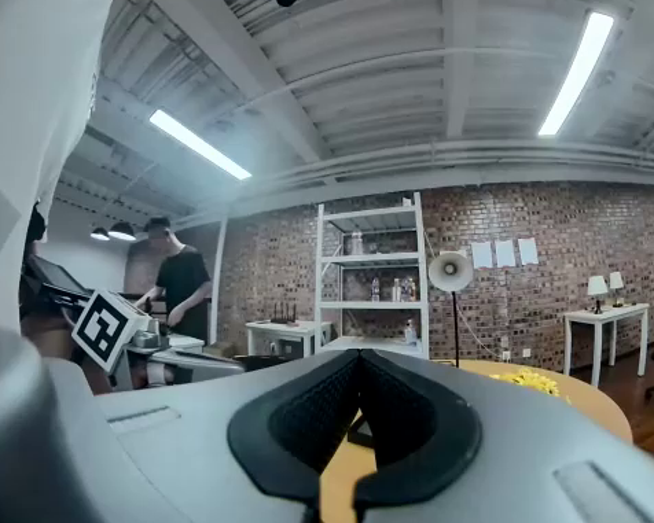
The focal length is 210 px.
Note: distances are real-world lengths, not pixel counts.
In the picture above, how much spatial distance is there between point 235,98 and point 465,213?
2.854 m

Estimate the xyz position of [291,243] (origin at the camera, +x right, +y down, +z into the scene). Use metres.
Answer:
(-0.506, -0.254, 2.988)

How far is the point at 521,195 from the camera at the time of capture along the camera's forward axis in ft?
5.698

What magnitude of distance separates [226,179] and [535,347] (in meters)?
4.887

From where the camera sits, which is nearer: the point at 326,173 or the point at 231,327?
the point at 326,173

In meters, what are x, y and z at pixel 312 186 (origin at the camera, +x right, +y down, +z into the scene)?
(-0.231, -1.113, 2.966)

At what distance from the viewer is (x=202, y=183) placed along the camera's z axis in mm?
3367

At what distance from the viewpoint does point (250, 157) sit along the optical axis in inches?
111.02

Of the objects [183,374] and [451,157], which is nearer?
[183,374]

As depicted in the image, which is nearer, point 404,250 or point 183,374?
point 183,374

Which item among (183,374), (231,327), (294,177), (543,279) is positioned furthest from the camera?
(231,327)

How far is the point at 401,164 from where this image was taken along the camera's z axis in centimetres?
212.8

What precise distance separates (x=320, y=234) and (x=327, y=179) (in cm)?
107.0

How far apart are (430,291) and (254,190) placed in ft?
9.081

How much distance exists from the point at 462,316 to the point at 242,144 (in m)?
3.478

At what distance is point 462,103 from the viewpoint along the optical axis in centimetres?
127.7

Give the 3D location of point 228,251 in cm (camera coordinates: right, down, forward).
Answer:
(-170.2, -15.1, 350.0)

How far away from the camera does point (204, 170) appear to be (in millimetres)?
2999

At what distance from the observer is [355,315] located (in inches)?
94.52

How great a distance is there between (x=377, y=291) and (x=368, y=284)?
584mm

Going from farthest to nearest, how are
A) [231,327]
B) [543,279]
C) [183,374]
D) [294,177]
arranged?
[231,327] > [294,177] > [543,279] > [183,374]

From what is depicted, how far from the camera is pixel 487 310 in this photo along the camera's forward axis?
1.798m

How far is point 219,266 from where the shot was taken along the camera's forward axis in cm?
343.9
